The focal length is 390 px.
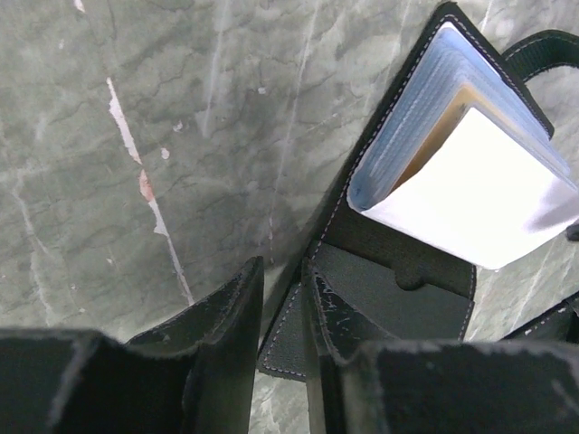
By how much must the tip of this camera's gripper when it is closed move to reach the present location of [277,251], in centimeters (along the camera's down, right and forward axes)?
(-0.5, -0.2, 0.5)

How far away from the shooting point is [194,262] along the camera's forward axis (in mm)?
140

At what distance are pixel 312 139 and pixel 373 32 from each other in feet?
0.138

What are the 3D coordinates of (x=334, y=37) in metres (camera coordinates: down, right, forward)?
(-0.059, 0.015, 0.129)

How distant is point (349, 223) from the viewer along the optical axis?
154 millimetres

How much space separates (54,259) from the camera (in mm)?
119

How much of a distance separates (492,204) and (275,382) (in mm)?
125

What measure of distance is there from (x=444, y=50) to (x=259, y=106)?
0.069m

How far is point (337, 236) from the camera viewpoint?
15.3cm

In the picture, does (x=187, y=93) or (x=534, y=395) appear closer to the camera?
(x=534, y=395)

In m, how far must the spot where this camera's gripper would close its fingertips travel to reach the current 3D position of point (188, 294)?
0.036

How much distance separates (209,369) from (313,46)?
0.104 meters

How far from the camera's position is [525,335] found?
0.284 metres

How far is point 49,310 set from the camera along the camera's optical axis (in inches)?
4.91

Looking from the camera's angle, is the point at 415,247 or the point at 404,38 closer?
the point at 404,38

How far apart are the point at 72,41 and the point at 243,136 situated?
0.174 ft

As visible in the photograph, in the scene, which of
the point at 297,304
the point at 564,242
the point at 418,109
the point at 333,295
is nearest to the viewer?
the point at 333,295

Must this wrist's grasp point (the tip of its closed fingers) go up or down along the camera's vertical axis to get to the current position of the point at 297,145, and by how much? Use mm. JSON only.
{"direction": "up", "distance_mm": 44}

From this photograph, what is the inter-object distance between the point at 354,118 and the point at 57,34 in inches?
3.73

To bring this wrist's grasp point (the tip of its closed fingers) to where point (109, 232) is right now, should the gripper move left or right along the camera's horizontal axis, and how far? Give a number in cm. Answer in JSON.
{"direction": "left", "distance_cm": 5.3}

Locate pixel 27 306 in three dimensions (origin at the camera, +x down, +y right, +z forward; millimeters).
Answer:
(28, -81, 121)

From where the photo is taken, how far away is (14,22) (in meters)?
0.093

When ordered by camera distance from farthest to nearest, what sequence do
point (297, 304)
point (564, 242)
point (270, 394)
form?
point (564, 242) → point (270, 394) → point (297, 304)

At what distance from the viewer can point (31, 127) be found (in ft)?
0.339

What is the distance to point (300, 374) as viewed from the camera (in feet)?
0.566

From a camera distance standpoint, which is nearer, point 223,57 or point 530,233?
point 223,57

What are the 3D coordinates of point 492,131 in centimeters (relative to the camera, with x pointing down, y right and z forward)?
(-2.8, 6.7, 12.7)
